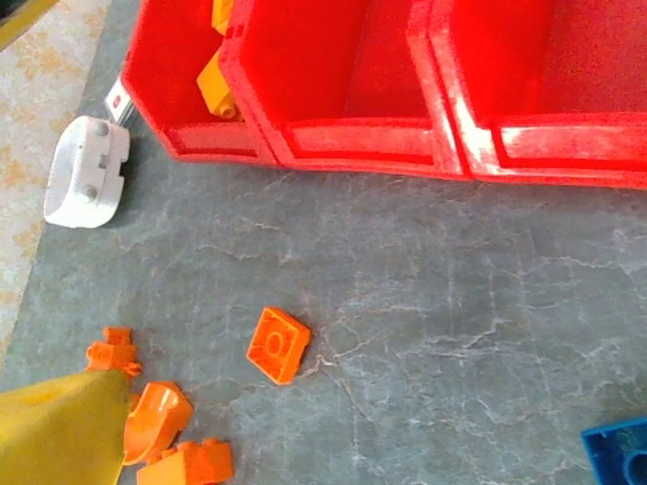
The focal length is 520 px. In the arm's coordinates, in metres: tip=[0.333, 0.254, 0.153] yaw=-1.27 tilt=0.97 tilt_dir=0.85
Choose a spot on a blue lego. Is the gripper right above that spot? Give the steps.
Blue lego: at (623, 468)
Where the gripper would land: (612, 384)
Gap right in the image: about 0.004 m
Gap up in the image: about -0.026 m
Image right, in the arm's axes = (cos(yaw), sin(yaw)) = (cos(-1.27), sin(-1.27)) = (0.296, -0.955)
Image up, in the arm's axes = (-sin(yaw), cos(yaw)) = (0.955, 0.296)
Move = gap right * image right + gap up * image up = 0.004 * (0.296, -0.955) + (-0.026) * (0.955, 0.296) = (-0.024, -0.012) m
Goal = tip + move = (0.333, 0.254) + (-0.024, -0.012) = (0.309, 0.242) m
Length of the move = sqrt((-0.024)^2 + (-0.012)^2) = 0.027 m
Lined up (within 0.02 m)? 0.027 >= 0.02, so no
